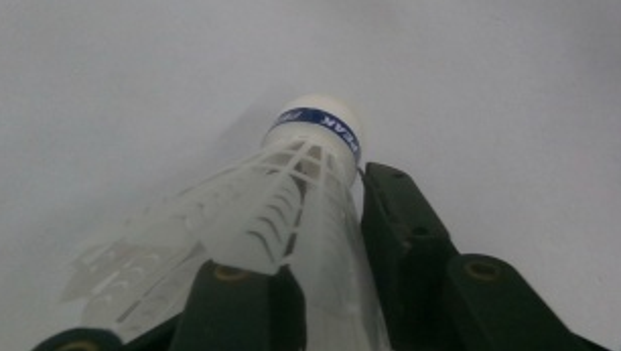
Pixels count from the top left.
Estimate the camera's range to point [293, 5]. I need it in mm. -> 162mm
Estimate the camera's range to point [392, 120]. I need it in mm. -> 154mm
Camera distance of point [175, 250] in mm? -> 85mm
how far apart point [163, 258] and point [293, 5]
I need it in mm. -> 112mm
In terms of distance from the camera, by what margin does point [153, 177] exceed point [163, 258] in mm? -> 32mm
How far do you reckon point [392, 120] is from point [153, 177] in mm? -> 82mm
